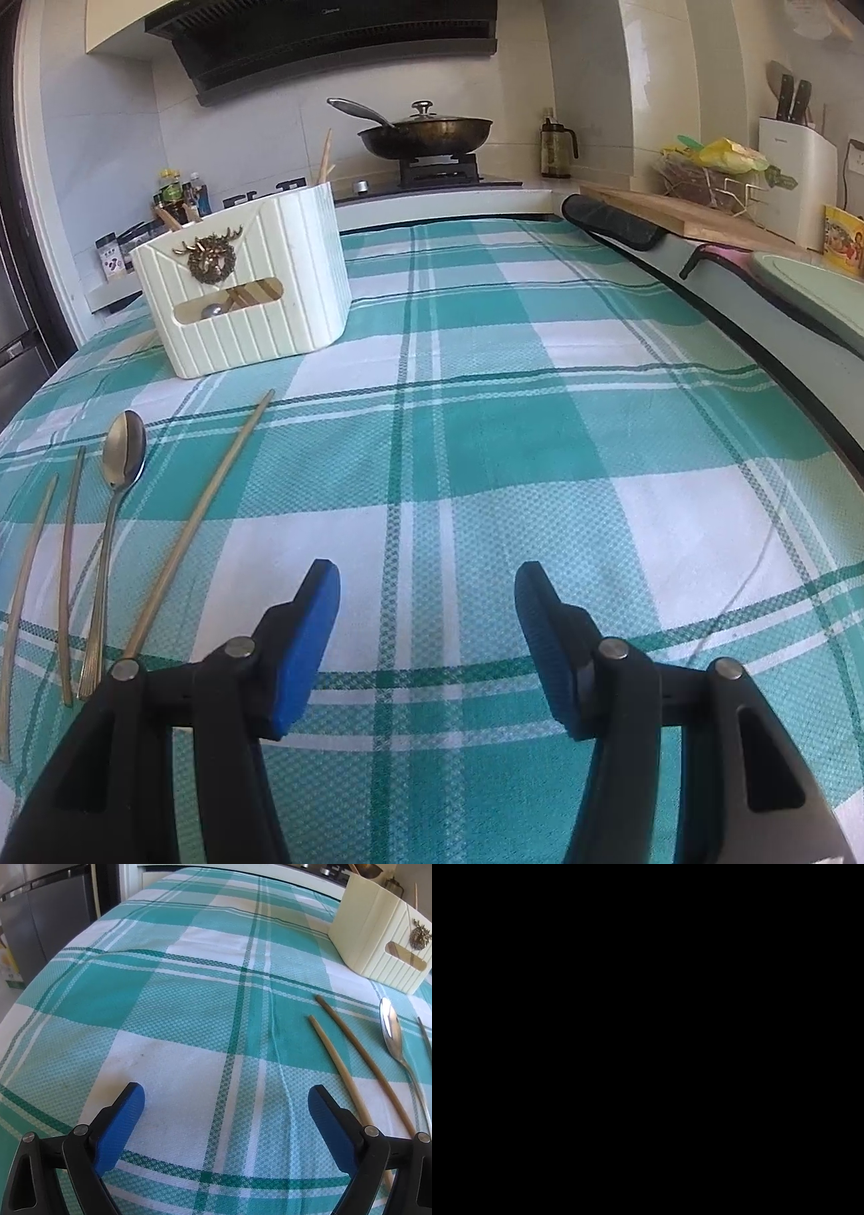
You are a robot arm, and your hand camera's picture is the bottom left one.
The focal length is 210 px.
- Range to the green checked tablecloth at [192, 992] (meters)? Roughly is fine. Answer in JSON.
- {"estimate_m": 0.17}
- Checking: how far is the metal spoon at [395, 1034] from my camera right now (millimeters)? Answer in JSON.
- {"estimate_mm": 151}
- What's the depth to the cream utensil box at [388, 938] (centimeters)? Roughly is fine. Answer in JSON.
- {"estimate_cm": 17}
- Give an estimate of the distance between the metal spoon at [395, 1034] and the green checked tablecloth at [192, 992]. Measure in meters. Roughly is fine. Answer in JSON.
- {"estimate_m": 0.20}
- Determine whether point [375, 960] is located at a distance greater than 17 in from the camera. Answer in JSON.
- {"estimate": false}
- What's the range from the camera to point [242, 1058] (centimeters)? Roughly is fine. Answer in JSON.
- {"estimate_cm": 14}
